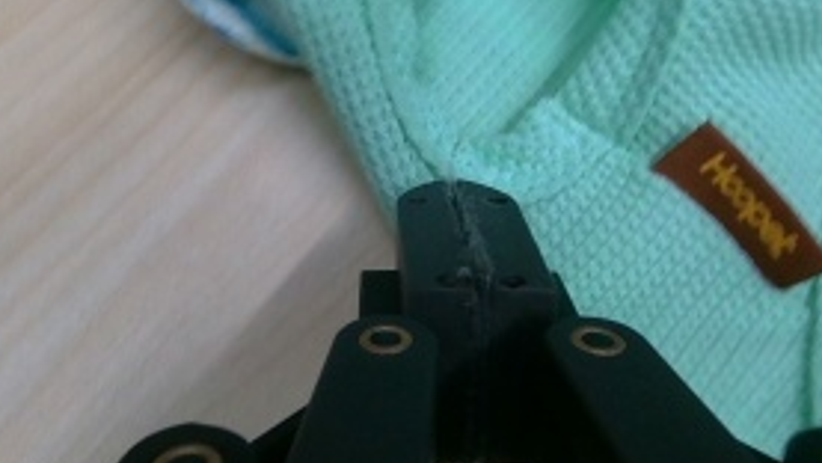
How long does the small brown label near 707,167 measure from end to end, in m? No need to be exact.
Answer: ~0.03 metres
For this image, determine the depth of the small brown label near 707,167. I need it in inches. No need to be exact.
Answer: ~4 inches
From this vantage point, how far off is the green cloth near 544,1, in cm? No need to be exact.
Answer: ~13 centimetres
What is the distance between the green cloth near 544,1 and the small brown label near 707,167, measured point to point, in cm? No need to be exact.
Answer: ~5 centimetres
